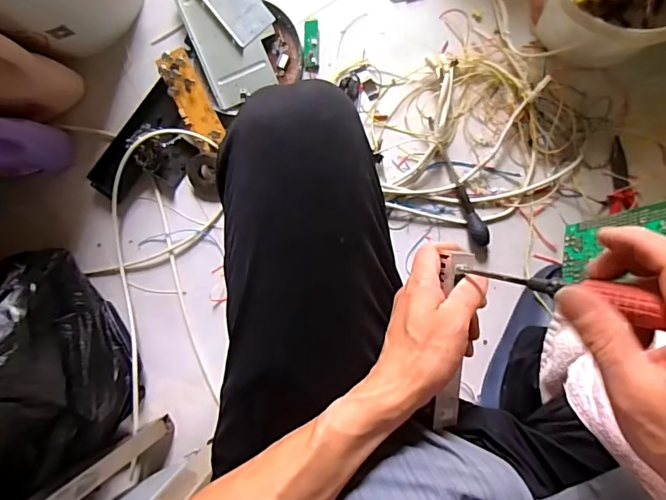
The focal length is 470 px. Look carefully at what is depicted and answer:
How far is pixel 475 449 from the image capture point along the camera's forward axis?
1.206 feet

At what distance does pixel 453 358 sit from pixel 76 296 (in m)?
0.609

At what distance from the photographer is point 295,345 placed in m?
0.375

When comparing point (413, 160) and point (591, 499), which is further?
point (413, 160)

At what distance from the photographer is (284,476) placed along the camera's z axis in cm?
34.5

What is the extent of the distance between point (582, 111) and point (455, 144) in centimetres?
20.3

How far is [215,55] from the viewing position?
77.5cm

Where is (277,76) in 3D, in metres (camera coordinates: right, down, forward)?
(-0.094, -0.295, 0.784)

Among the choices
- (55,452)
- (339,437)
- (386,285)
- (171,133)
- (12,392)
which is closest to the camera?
(339,437)

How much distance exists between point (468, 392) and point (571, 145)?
416mm

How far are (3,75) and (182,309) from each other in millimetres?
457

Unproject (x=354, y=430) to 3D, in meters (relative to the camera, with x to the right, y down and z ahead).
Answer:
(0.017, 0.128, 0.354)

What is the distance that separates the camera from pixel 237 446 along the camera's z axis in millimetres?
390

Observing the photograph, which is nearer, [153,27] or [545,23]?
[545,23]

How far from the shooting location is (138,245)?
2.707ft

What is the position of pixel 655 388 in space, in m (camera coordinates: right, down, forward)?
(0.160, 0.068, 0.236)

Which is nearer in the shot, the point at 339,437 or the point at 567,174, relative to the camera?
the point at 339,437

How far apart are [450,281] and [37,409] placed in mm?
565

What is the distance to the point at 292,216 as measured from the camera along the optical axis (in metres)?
0.369

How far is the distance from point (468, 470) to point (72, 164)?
0.786m

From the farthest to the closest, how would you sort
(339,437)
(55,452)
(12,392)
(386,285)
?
(55,452) → (12,392) → (386,285) → (339,437)

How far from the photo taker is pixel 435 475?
13.95 inches

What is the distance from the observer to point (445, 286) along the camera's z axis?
15.88 inches
